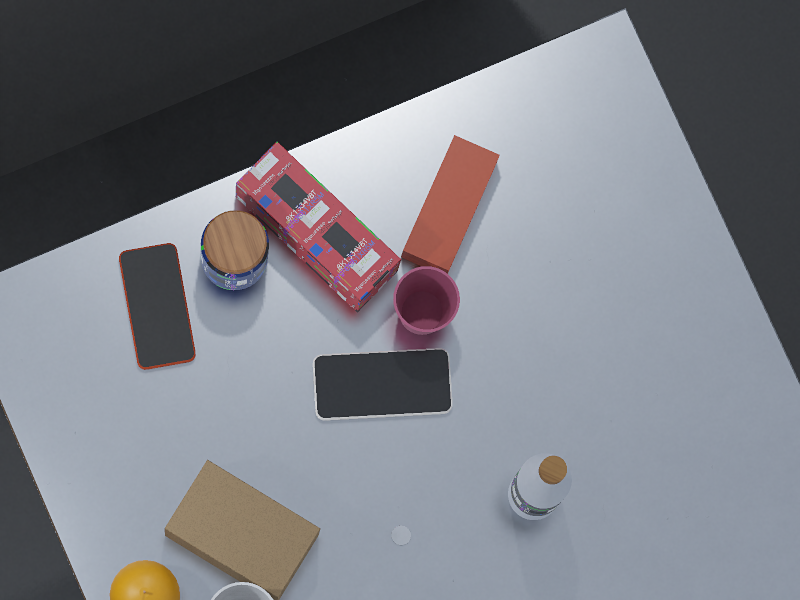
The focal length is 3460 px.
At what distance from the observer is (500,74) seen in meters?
4.116

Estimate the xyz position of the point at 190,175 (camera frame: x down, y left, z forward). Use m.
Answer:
(-0.175, 0.294, 4.858)

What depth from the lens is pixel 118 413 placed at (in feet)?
13.183

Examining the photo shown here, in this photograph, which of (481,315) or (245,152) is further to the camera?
(245,152)

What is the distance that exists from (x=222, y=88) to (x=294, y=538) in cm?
112.1

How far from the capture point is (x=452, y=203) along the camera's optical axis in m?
4.042

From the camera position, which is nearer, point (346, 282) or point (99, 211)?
point (346, 282)

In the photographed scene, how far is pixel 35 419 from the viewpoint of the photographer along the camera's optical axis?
4.011m

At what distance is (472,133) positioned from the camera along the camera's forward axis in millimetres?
4101

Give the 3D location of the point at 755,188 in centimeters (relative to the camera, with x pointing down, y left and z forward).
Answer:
(-15.8, -50.3, 490.1)

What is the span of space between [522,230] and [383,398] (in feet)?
0.858

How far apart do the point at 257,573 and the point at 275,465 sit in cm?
15.6

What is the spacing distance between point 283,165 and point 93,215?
0.890 m

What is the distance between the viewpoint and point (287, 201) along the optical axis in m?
3.993

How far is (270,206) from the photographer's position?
13.095 feet

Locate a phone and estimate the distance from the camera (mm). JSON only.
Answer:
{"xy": [157, 306], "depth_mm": 4035}

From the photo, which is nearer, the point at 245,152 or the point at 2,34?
the point at 2,34

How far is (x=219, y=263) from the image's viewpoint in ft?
12.957
